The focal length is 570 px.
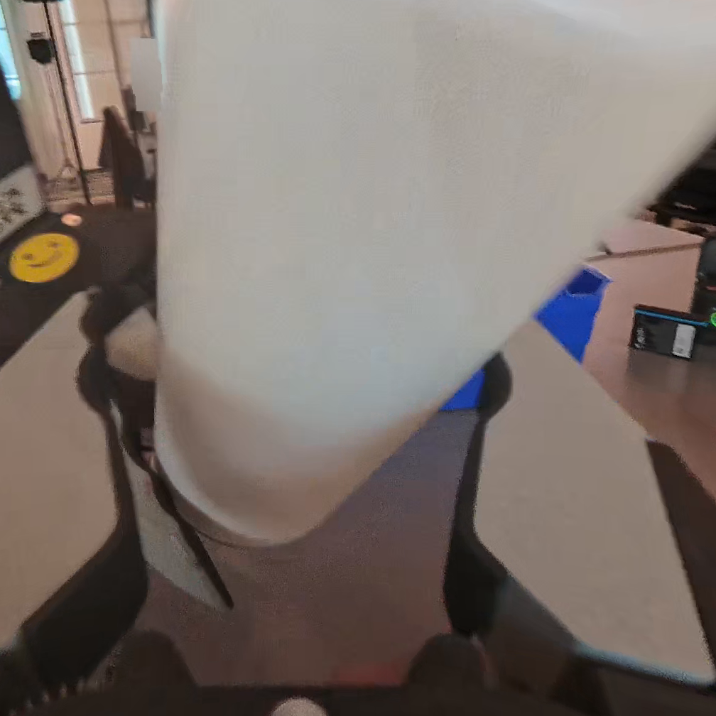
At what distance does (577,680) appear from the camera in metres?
0.065

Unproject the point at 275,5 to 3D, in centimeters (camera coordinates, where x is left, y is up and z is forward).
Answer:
(0.8, 3.4, 5.4)

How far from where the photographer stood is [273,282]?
8.2cm

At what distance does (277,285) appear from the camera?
0.082 m

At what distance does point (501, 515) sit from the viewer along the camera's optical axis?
7.8 centimetres

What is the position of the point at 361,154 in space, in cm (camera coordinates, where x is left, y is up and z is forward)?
(0.0, 2.3, 6.3)

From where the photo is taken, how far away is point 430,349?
91 millimetres

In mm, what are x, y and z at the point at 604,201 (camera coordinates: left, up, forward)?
(-27, 18, 68)

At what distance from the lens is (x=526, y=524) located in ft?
0.253

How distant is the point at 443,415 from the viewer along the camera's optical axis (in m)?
0.455

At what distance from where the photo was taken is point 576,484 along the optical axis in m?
0.084

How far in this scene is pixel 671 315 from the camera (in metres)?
0.522
